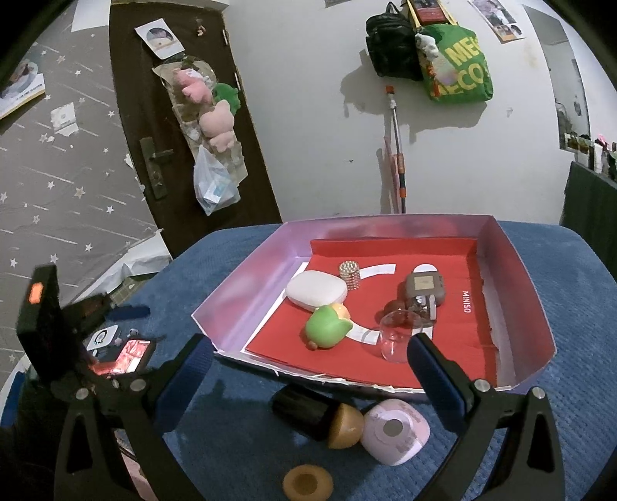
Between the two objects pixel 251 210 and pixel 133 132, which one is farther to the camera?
pixel 251 210

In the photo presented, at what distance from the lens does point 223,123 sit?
33.48 inches

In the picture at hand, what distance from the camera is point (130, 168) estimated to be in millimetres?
575

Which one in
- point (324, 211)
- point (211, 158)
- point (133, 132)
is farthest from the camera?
point (324, 211)

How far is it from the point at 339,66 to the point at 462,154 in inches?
29.30

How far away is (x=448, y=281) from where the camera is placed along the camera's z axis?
0.26 meters

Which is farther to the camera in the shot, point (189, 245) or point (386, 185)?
point (386, 185)

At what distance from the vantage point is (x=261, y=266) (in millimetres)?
326

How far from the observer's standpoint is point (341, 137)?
1095 mm

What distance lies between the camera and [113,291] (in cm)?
55.8

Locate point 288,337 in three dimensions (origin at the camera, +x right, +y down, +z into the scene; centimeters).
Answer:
(-2.4, 8.0, 25.8)

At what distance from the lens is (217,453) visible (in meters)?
0.15

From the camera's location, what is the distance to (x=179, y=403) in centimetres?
6.8

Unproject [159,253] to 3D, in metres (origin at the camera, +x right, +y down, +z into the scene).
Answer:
(-0.521, -0.046, 0.707)

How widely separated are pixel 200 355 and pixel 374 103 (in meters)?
1.23

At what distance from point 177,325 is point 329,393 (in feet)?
0.88

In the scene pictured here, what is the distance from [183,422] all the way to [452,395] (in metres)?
0.25
